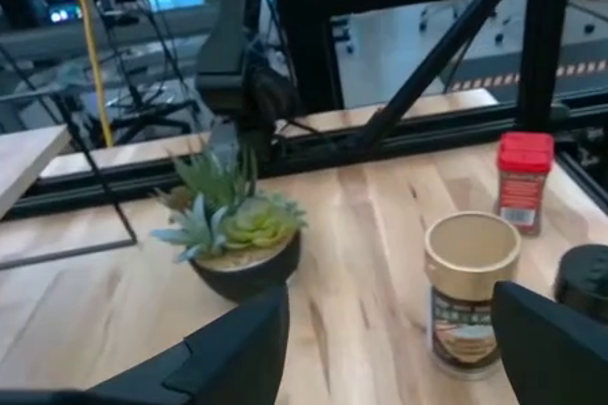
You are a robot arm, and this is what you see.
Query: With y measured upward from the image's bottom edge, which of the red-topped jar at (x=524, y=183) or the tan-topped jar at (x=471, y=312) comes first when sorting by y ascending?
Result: The tan-topped jar
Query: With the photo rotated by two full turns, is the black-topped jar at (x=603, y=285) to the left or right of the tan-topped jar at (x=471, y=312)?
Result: Right
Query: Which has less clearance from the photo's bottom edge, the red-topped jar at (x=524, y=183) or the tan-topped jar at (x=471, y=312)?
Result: The tan-topped jar
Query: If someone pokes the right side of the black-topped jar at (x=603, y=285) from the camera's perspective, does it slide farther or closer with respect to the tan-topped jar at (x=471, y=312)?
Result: Closer
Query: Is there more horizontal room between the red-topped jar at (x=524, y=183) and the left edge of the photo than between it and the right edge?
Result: Yes
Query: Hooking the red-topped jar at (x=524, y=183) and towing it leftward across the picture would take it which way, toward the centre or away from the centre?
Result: Toward the centre
